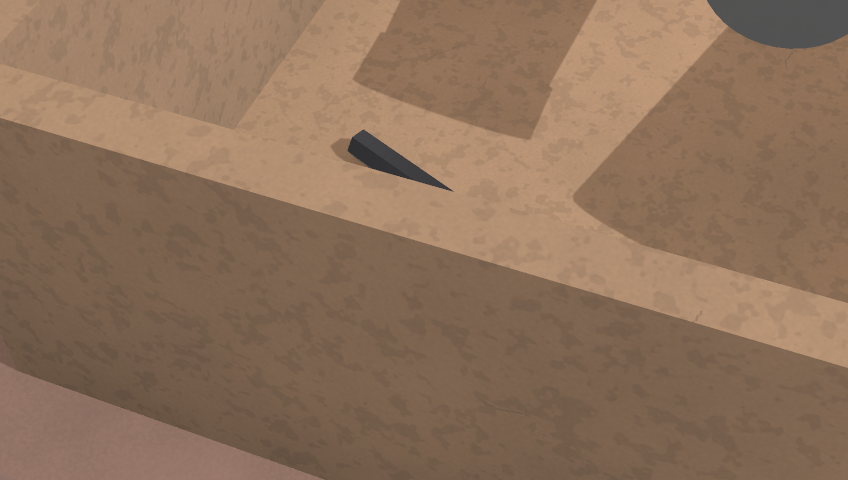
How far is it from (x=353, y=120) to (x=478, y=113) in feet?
0.10

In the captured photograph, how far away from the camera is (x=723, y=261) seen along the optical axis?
0.26 m

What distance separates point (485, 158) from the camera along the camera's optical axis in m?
0.28

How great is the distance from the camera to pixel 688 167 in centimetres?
27.3

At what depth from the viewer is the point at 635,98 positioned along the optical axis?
288 millimetres

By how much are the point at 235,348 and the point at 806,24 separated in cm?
11.4

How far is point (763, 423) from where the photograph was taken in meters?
0.17

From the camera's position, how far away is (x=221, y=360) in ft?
0.69

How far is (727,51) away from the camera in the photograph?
0.30 metres

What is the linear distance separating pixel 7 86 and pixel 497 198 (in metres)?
0.11

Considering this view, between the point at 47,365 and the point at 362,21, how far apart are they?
12.0 cm

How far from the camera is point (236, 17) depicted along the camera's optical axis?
268 mm

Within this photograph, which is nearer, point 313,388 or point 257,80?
point 313,388

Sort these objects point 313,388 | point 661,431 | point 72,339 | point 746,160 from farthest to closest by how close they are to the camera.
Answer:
1. point 746,160
2. point 72,339
3. point 313,388
4. point 661,431

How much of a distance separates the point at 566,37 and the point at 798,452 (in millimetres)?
157

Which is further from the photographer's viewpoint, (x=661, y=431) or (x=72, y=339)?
(x=72, y=339)

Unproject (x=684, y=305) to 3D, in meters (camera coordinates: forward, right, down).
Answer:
(0.157, 0.033, 0.008)

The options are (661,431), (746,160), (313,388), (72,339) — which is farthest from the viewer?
(746,160)

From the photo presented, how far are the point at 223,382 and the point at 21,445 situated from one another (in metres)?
0.05

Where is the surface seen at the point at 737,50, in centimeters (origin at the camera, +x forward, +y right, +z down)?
(29.9, 7.6, -4.6)

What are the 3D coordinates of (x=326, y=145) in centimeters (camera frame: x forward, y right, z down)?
(27.9, -2.2, -2.1)

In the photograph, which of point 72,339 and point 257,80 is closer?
point 72,339

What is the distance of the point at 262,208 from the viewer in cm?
17.3
